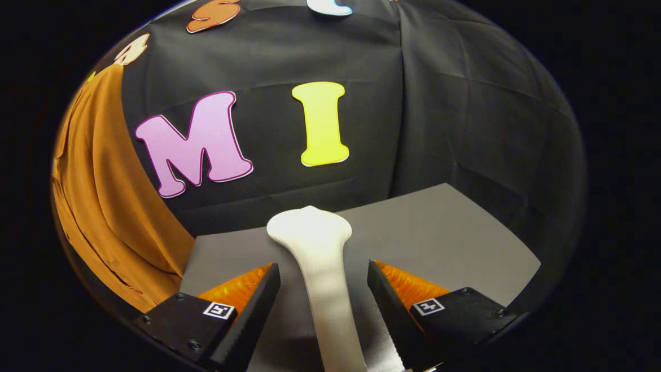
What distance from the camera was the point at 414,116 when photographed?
0.65 metres

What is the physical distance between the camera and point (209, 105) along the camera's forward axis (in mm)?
402

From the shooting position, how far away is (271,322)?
135 millimetres

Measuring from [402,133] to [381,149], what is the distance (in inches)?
5.14

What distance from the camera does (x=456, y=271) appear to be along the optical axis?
167mm

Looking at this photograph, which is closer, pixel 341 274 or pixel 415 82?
pixel 341 274

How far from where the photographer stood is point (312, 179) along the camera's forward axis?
2.216 ft

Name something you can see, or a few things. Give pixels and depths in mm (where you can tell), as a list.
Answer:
- orange-brown garment [110,204]
- grey table [443,231]: 233 mm
- white garment steamer [327,311]: 118 mm

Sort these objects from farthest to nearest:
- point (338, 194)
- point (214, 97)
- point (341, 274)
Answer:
1. point (338, 194)
2. point (214, 97)
3. point (341, 274)

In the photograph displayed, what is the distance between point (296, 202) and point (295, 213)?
0.45 meters

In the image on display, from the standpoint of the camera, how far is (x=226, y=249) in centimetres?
23.7

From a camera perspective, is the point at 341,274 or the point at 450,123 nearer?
the point at 341,274

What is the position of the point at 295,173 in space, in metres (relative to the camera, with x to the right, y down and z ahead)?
(-0.122, -0.050, 0.637)

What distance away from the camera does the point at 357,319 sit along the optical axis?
136mm

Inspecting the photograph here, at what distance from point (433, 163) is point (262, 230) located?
701 millimetres

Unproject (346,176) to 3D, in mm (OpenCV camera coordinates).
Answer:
(63, -41, 734)

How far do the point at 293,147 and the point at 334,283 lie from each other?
0.53 m

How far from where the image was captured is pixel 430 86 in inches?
20.75
